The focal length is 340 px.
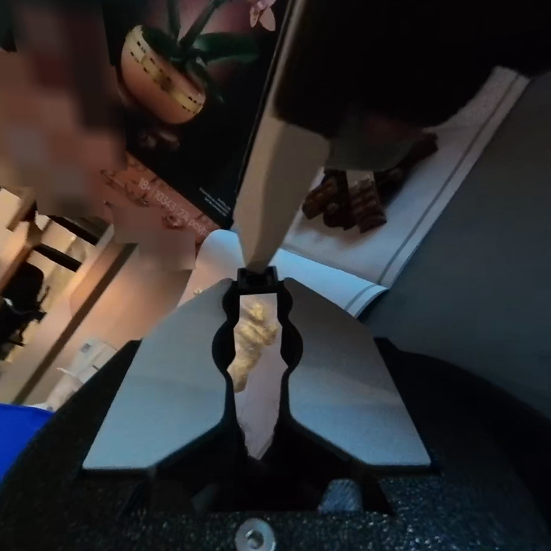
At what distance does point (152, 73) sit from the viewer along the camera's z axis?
247 mm

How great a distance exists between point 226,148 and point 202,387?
254 millimetres

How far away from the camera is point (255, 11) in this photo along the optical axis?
27.1 cm

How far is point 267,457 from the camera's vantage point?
0.536 feet

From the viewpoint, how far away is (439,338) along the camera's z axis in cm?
14.8

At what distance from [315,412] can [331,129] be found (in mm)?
62

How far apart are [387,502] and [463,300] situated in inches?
4.58

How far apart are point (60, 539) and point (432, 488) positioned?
0.063 m

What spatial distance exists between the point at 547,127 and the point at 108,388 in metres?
0.212

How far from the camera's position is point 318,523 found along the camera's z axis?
49 millimetres

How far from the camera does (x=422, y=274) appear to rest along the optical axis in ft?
0.558

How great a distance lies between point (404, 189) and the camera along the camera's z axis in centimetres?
20.6

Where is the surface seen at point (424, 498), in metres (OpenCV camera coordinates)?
(0.025, 0.038, 0.056)

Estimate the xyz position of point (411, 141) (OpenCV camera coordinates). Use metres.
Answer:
(0.035, -0.034, 0.094)

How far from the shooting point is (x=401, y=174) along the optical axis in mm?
203

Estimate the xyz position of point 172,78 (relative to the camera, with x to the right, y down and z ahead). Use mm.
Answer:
(-76, -142, 255)

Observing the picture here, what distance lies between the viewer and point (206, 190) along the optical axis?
0.969 ft

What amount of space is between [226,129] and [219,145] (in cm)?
1.4
